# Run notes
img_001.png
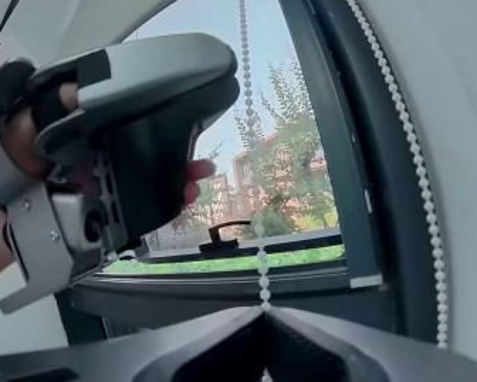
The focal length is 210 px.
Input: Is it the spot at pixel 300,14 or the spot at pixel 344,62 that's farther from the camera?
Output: My answer is the spot at pixel 300,14.
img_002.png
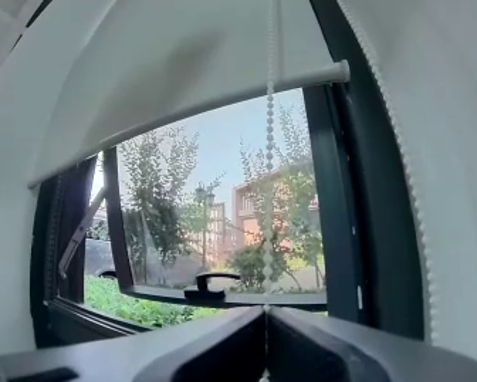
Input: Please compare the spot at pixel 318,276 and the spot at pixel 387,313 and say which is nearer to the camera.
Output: The spot at pixel 387,313 is the nearer one.
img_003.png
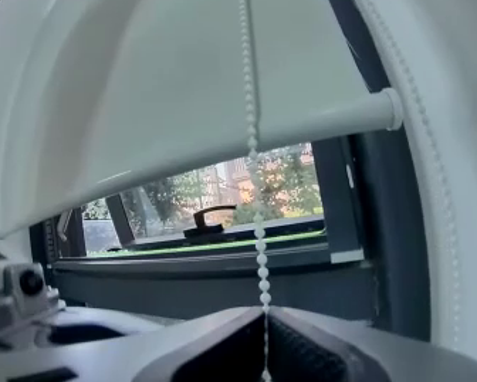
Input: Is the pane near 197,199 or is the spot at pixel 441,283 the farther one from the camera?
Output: It's the pane near 197,199.
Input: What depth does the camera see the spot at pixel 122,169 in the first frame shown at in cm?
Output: 13.8 centimetres, roughly.
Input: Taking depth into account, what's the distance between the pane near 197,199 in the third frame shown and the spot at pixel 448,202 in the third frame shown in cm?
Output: About 52.4 centimetres apart.
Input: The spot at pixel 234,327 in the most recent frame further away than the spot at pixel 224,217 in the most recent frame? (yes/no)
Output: no
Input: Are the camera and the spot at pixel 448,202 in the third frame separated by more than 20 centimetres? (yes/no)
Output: no
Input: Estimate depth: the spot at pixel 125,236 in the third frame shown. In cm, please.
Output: 67.4 centimetres.
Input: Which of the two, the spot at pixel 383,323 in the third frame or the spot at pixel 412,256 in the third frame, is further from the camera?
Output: I think the spot at pixel 383,323 in the third frame.
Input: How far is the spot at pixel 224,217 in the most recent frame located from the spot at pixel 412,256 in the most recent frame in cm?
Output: The distance is about 43.3 centimetres.
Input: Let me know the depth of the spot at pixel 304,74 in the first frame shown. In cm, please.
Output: About 22.7 centimetres.
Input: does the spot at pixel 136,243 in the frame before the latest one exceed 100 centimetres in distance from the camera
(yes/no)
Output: no
